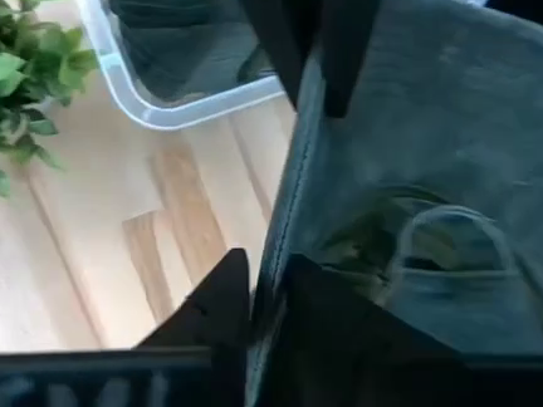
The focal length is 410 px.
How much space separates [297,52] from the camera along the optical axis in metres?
0.123

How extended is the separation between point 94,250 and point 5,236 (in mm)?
86

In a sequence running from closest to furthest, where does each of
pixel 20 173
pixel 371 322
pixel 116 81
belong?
pixel 371 322
pixel 116 81
pixel 20 173

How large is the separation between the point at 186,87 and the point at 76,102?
0.157 m

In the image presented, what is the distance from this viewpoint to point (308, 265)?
97 mm

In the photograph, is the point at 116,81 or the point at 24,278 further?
the point at 24,278

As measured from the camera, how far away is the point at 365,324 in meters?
0.069

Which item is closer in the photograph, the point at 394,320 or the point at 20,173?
the point at 394,320

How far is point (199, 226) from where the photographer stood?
42.9 cm

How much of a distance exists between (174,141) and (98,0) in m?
0.176

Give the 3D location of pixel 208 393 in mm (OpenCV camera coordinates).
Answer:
(-6, 17, 37)

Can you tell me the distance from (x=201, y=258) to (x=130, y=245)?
0.076 m

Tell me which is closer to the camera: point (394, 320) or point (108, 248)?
point (394, 320)

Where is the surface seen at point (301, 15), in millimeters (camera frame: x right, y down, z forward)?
(8, -55, 120)

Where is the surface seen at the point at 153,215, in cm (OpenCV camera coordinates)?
(-12.3, 1.3, 41.6)

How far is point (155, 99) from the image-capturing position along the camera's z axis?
0.279 m

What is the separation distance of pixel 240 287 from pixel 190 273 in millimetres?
356

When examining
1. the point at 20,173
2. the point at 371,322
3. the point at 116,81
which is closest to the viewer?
the point at 371,322

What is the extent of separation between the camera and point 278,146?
45.4cm

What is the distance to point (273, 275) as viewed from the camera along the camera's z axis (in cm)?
9.6

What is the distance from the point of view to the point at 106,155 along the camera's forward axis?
405mm

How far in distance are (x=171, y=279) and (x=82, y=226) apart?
0.106m

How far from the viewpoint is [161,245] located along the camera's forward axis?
1.370 ft
